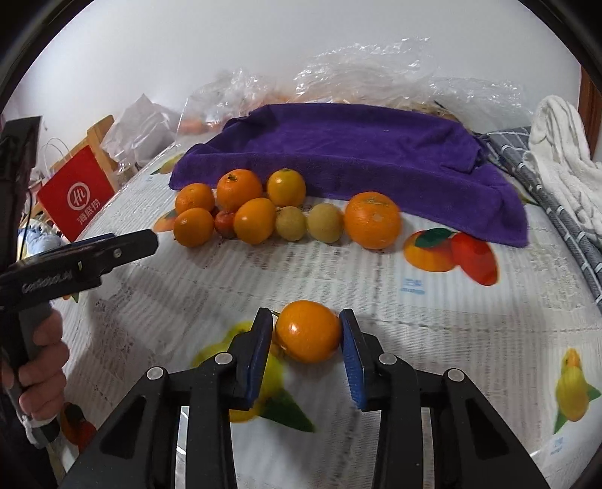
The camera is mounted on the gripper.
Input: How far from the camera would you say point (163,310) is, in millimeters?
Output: Around 141 millimeters
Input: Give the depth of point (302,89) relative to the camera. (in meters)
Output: Around 0.33 meters
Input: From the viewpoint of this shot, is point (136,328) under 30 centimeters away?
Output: Yes
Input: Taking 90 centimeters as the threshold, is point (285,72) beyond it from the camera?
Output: No
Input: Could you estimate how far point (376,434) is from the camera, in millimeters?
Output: Around 83 millimeters
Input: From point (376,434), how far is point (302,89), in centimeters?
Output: Around 46 centimeters
